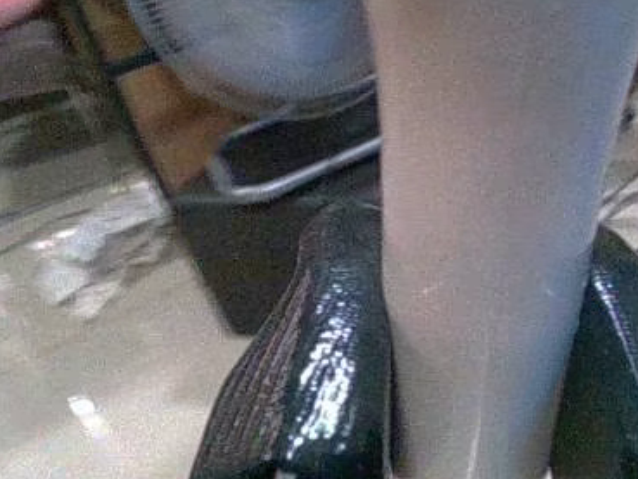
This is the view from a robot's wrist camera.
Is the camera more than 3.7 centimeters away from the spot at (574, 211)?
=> Yes.
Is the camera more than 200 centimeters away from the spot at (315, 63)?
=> No.
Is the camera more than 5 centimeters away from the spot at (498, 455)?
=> Yes.
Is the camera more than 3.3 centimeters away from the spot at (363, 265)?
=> Yes.
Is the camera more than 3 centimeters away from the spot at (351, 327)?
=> Yes.
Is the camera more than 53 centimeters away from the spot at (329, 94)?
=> Yes.
